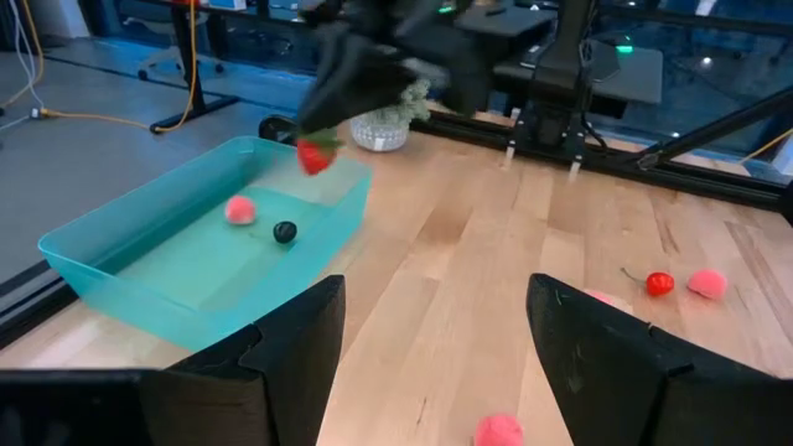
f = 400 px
farther from lens, the strawberry at (317,144) or the small dark berry - The small dark berry
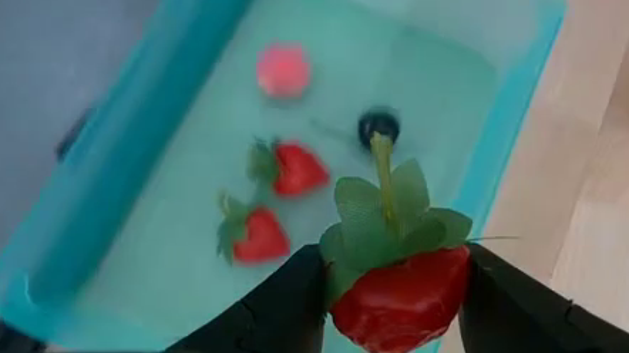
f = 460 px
farther from lens, the red strawberry at (396,311) or the pink berry - The pink berry
